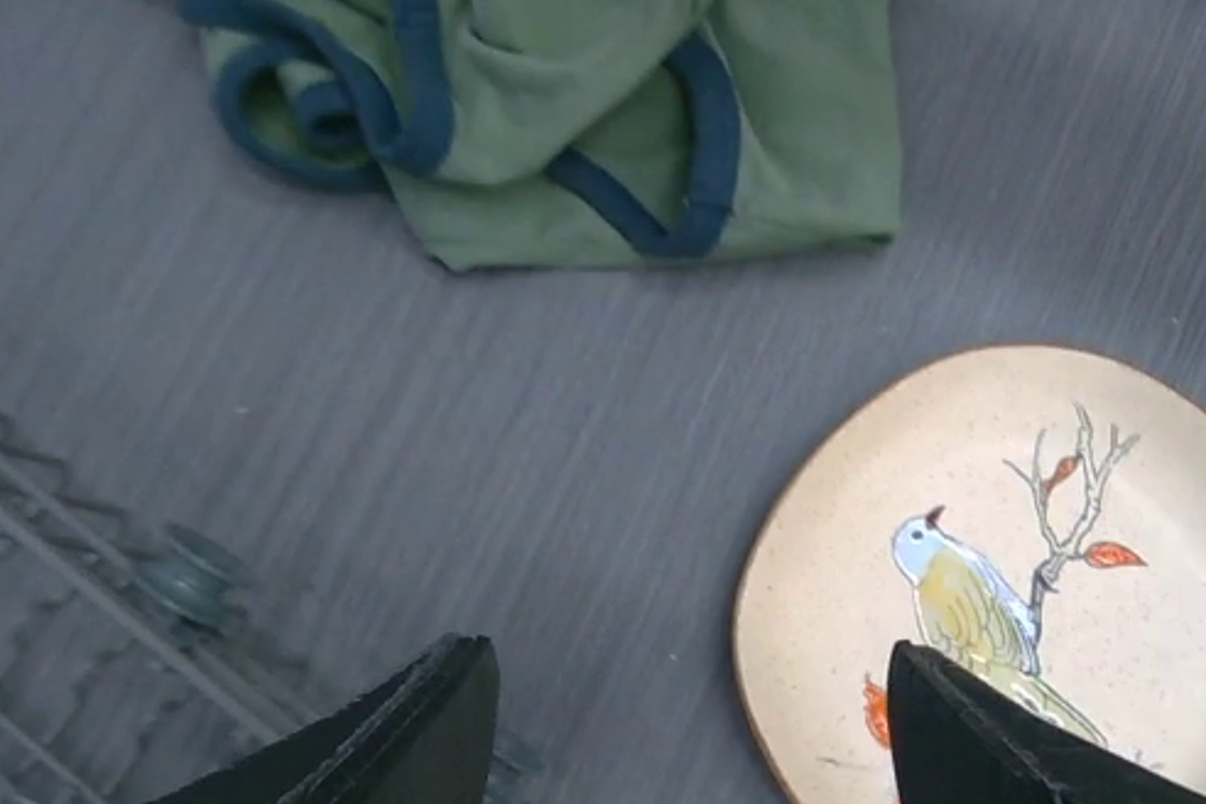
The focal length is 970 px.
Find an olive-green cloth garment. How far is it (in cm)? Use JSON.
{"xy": [589, 84], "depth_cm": 32.5}
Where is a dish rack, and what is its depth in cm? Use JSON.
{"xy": [72, 648], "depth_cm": 34.4}
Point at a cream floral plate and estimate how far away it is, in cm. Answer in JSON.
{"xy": [1040, 614], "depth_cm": 34.1}
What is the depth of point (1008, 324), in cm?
36.4
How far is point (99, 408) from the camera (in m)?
0.36
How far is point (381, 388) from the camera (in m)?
0.36
